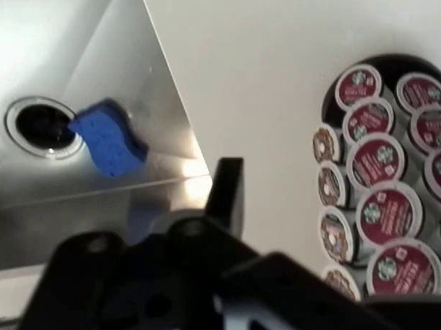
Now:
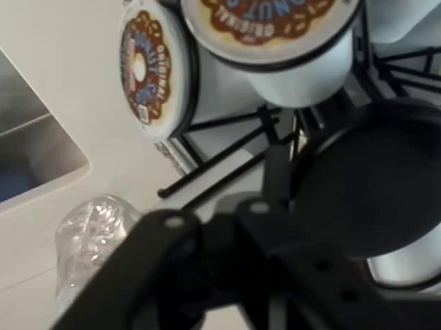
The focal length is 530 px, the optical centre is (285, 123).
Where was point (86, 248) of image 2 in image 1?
hidden
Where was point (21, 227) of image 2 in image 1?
hidden
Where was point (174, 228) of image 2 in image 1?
on the gripper
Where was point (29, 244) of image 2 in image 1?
hidden
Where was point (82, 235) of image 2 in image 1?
hidden
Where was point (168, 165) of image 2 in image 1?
hidden
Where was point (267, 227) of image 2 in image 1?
on the gripper
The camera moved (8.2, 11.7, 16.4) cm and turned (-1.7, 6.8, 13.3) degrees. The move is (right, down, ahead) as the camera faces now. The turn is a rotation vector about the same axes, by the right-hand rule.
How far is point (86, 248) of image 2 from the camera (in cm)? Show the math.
In image 1: hidden, so can't triangulate
Depth ≈ 54.8 cm
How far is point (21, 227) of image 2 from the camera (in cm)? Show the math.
In image 1: hidden, so can't triangulate
Depth ≈ 57.6 cm
